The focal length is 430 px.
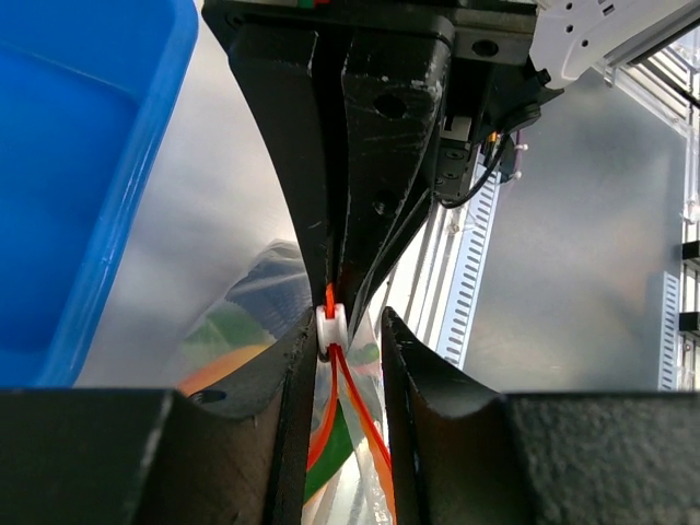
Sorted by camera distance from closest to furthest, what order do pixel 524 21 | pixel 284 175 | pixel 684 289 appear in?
1. pixel 524 21
2. pixel 284 175
3. pixel 684 289

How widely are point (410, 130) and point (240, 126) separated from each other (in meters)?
0.353

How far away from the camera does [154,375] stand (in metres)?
0.349

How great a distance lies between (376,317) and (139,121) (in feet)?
0.918

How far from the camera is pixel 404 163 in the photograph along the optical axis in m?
0.120

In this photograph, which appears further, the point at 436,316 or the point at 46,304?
the point at 436,316

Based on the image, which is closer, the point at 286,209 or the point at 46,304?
the point at 46,304

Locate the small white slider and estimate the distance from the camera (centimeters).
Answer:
(331, 321), 15.3 centimeters

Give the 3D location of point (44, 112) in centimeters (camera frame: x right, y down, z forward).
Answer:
(-25.7, -12.8, 35.2)

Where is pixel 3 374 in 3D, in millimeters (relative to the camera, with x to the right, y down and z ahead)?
(-251, 78, 304)

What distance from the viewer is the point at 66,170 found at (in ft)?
1.149

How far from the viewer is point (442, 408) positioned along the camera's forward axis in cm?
6.8

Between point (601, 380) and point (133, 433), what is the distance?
647mm

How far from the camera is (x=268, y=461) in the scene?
6.6 cm

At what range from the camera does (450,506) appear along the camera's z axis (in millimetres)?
60

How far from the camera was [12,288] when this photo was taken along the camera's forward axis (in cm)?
32.0

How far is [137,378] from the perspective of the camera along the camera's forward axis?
13.53 inches

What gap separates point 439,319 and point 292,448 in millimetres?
403
